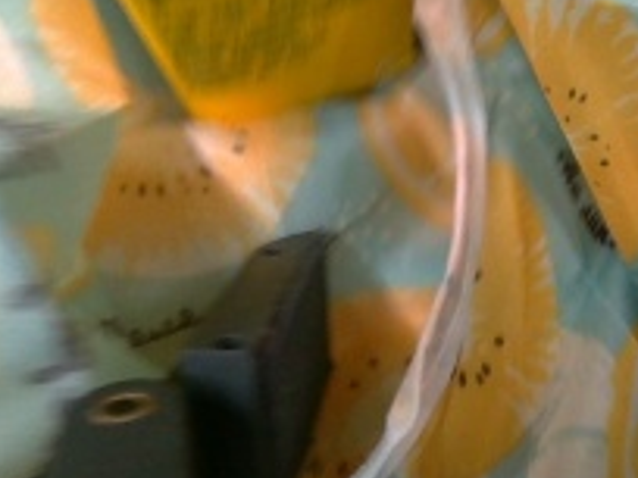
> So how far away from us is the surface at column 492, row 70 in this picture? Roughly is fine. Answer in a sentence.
Relative to the camera, the surface at column 492, row 70 sits at a depth of 9 centimetres.
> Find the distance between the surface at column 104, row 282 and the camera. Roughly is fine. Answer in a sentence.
The camera depth at the surface at column 104, row 282 is 9 centimetres.
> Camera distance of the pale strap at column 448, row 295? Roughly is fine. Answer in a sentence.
By my estimate, the pale strap at column 448, row 295 is 9 centimetres from the camera.
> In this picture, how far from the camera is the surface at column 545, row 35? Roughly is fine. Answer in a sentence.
The surface at column 545, row 35 lies at roughly 9 centimetres from the camera.
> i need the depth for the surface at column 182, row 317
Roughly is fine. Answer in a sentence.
The distance from the camera to the surface at column 182, row 317 is 9 centimetres.
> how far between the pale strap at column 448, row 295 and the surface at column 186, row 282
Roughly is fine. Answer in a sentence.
distance from the pale strap at column 448, row 295 to the surface at column 186, row 282 is roughly 3 centimetres
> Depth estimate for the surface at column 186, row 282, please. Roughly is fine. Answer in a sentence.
The surface at column 186, row 282 lies at roughly 9 centimetres from the camera.
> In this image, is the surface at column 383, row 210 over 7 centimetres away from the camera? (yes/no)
yes
